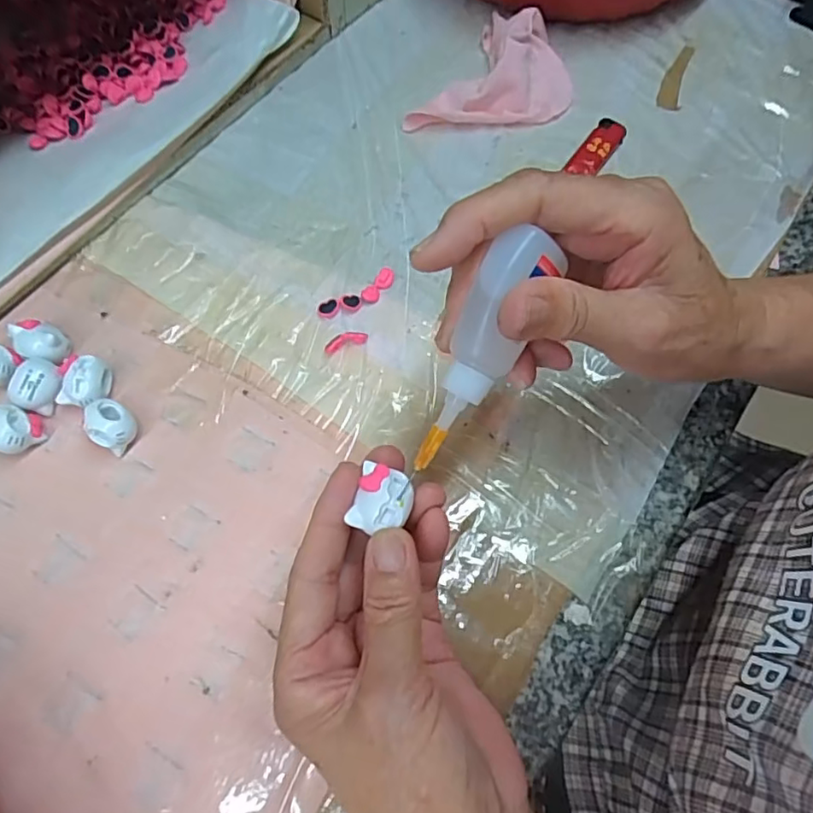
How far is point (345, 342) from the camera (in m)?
0.31
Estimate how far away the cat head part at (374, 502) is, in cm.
21.6
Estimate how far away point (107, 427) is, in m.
0.27
